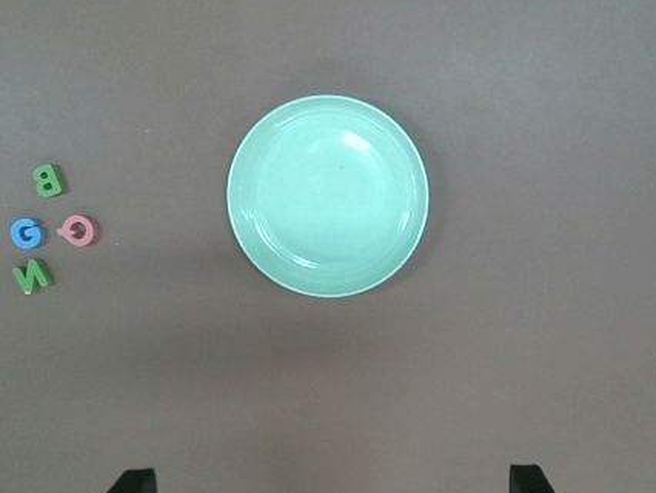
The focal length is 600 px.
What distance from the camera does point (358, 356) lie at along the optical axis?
0.636 m

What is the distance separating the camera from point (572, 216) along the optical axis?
0.588m

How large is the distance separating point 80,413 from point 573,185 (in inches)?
23.09

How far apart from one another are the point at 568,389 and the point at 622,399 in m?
0.060

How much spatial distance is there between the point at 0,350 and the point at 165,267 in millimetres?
214

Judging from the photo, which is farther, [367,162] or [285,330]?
[285,330]

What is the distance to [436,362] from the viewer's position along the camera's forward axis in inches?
24.71

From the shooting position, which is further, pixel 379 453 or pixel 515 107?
pixel 379 453

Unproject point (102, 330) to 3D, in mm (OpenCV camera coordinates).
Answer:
(-243, 91, 662)

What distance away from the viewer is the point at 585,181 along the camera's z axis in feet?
1.907

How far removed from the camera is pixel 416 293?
0.618m

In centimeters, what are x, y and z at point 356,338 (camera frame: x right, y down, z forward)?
(3.1, 9.8, 63.2)

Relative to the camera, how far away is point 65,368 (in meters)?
0.674

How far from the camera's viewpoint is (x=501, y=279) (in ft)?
1.989

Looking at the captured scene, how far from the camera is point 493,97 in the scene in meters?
0.579

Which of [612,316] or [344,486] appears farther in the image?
[344,486]

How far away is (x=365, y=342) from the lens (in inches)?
24.90

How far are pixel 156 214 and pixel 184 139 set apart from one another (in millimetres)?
84

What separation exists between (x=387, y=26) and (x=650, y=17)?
25.3 centimetres

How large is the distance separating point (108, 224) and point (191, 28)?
21.8cm

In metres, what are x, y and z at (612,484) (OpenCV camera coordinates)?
(0.315, 0.264, 0.629)
